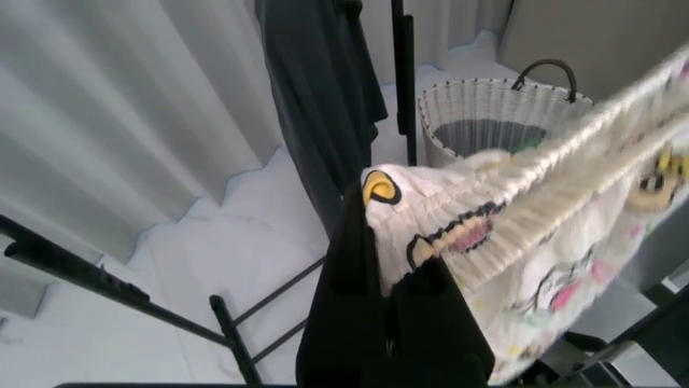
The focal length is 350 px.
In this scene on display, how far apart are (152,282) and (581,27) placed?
187.7cm

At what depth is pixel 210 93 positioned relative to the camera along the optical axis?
46.66 inches

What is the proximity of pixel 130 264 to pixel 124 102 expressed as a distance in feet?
2.183

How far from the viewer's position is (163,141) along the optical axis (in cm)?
116.1

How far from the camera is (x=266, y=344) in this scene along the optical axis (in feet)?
3.602

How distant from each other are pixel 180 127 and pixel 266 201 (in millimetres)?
420

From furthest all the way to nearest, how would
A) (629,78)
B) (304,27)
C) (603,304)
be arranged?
(629,78)
(603,304)
(304,27)

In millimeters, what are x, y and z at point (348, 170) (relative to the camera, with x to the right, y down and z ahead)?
(10, -50, 674)

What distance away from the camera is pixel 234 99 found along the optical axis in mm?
1260

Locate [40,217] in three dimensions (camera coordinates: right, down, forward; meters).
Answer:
(-0.962, 0.064, 1.097)

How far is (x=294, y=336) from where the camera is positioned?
1.092m

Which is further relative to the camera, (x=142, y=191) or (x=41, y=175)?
(x=142, y=191)

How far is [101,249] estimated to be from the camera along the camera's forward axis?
1.280 m

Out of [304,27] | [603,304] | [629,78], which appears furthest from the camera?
[629,78]

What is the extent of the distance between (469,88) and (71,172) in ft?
4.174

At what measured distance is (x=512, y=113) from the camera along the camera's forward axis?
3.226ft

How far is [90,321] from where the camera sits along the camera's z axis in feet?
4.093

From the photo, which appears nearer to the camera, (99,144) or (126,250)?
(99,144)

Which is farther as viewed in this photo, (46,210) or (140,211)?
(140,211)

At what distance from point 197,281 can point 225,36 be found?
85.3 centimetres

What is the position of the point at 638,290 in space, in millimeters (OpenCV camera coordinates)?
(850, 268, 997)

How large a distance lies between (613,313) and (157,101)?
1493mm

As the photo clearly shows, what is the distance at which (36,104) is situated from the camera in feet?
3.037
